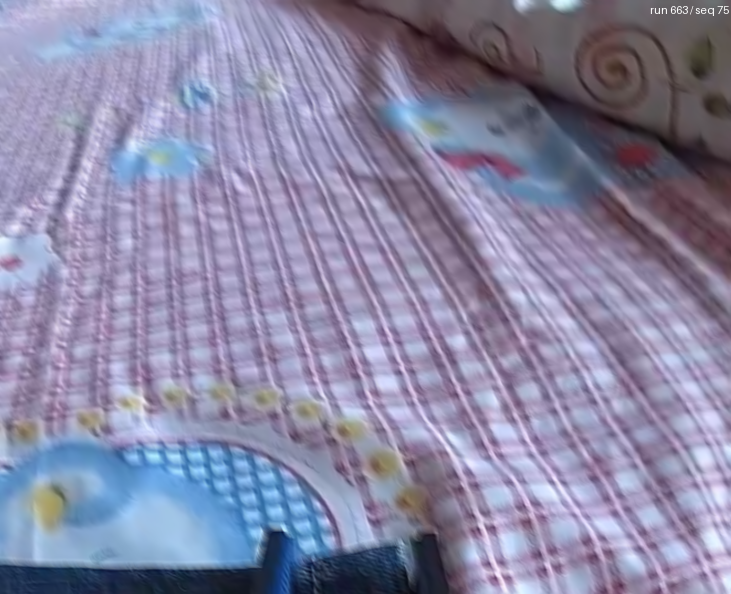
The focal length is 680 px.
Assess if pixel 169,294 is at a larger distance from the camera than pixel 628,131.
No
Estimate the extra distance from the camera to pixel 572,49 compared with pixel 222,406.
7 inches
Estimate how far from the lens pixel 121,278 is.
12 inches
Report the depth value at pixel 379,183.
15 inches
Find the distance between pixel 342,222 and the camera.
14 inches
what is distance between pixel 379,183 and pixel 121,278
6 inches
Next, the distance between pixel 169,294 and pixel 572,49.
12 inches
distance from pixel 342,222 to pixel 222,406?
5 inches
